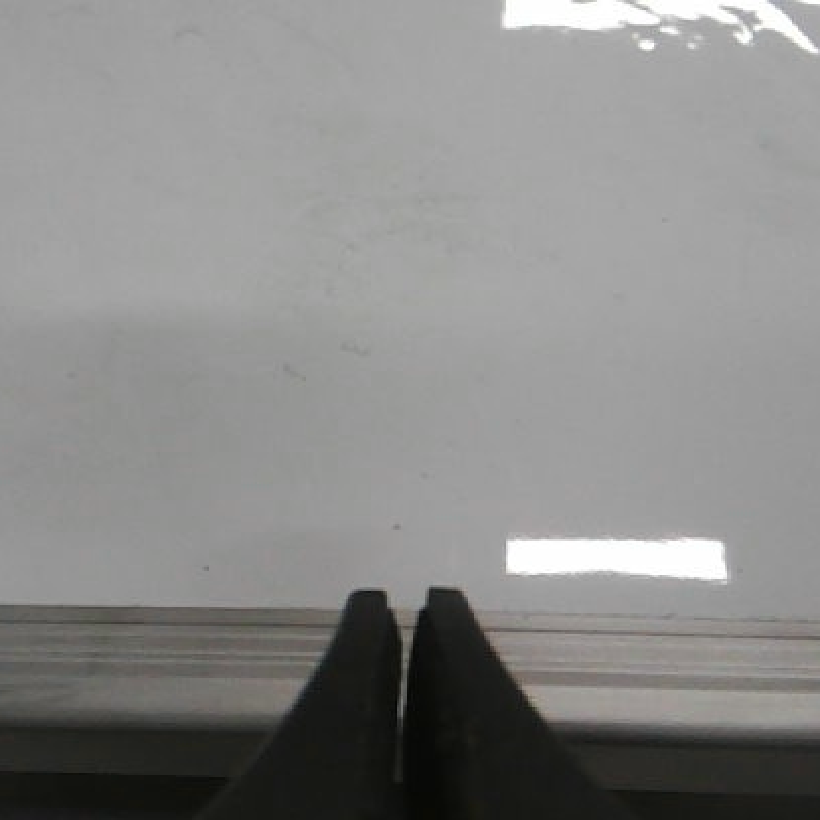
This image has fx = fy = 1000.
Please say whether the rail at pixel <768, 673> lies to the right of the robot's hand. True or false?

True

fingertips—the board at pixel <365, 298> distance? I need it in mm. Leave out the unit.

82

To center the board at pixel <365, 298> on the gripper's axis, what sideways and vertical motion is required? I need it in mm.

6 to the left, 21 up

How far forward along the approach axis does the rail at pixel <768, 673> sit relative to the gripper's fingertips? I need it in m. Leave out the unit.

0.045

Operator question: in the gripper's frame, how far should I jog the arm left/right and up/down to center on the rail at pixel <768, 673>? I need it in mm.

63 to the right, 36 down

